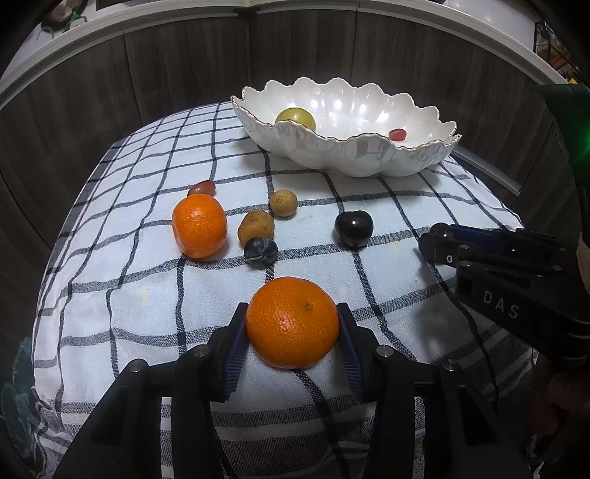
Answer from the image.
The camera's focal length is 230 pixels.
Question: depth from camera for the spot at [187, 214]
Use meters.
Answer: 0.131 meters

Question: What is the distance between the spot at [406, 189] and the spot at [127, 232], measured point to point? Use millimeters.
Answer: 281 millimeters

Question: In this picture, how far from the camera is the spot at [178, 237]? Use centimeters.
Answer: 13.3 centimeters

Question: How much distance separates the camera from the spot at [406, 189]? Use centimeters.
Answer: 21.2 centimeters

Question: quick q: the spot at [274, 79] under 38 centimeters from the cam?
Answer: nope

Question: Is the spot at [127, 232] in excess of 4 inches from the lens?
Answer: yep

